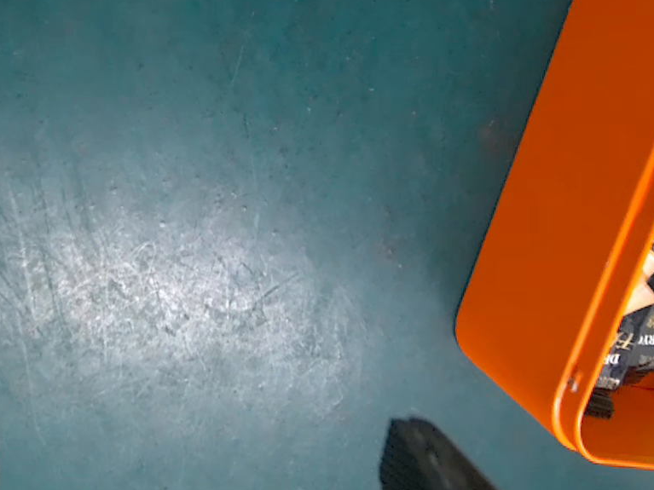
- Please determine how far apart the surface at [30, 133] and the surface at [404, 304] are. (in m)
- About 0.165 meters, straight-line.
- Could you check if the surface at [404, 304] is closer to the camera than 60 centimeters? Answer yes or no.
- Yes.
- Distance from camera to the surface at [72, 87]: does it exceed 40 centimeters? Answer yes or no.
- No.
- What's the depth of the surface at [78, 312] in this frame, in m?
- The depth is 0.197 meters.
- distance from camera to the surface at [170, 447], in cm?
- It's about 23.7 centimeters away.
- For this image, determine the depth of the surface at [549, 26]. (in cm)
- Around 24.1 centimeters.
